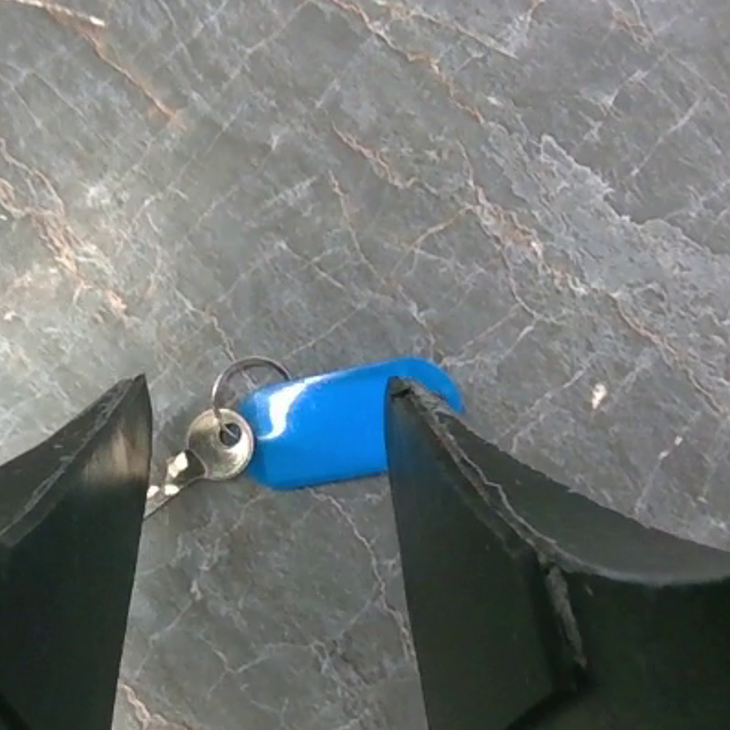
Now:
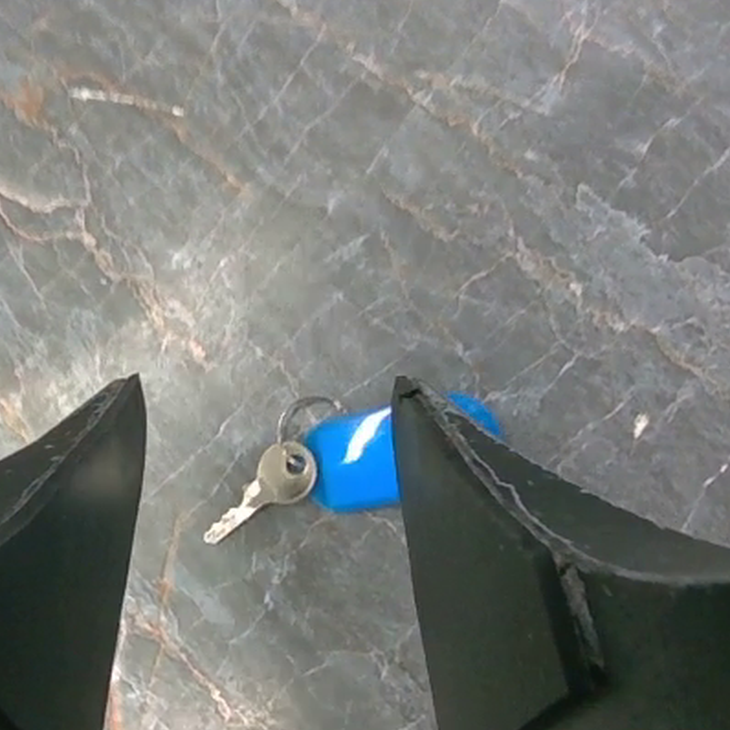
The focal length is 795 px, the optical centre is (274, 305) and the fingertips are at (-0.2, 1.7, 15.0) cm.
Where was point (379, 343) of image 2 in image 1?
[326, 300]
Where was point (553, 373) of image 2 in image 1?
[511, 338]
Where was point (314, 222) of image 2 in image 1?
[255, 160]
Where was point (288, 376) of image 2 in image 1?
[223, 335]
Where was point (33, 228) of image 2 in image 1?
out of view
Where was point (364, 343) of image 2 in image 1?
[309, 300]
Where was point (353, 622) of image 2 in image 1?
[291, 611]
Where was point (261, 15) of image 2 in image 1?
out of view
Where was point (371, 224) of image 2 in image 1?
[320, 166]
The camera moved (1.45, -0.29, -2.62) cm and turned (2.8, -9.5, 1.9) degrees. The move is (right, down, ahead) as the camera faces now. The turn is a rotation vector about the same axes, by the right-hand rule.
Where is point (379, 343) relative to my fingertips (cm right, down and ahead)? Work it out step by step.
Match in image 1: (326, 300)
Lens distortion: small
Corrected for the turn = (326, 300) rotated by (-2.8, 9.5, -1.9) degrees = (462, 335)
Shift in x = 462 - 379 = 83 px
Pixels from centre = 462 - 274 = 188 px
Depth = (focal length × move right - pixels from centre × move ahead) / shift = (795 × 1.45 - 188 × (-2.62)) / 83 = (1152.75 - (-492.56)) / 83 = 1645.31 / 83 = 19.8 cm
Right of the camera = (x - centre x) × depth / focal length = (379 - 274) × 19.8 / 795 = 2.6 cm
Down from the camera = (y - centre y) × depth / focal length = (343 - 305) × 19.8 / 795 = 0.9 cm
Offset = (right, down, depth) - fingertips = (2.6, 0.9, 19.8) - (-0.2, 1.7, 15.0) = (2.8, -0.8, 4.8) cm
Between the fingers? no
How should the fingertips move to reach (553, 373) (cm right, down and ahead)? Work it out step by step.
Match in image 1: (511, 338)
Lens distortion: small
Corrected for the turn = (511, 338) rotated by (-2.8, 9.5, -1.9) degrees = (666, 370)
Shift in x = 666 - 553 = 113 px
Pixels from centre = 666 - 274 = 392 px
Depth = (focal length × move right - pixels from centre × move ahead) / shift = (795 × 1.45 - 392 × (-2.62)) / 113 = (1152.75 - (-1027.04)) / 113 = 2179.79 / 113 = 19.3 cm
Right of the camera = (x - centre x) × depth / focal length = (553 - 274) × 19.3 / 795 = 6.8 cm
Down from the camera = (y - centre y) × depth / focal length = (373 - 305) × 19.3 / 795 = 1.7 cm
Offset = (right, down, depth) - fingertips = (6.8, 1.7, 19.3) - (-0.2, 1.7, 15.0) = (7.0, 0.0, 4.3) cm
Between the fingers? no
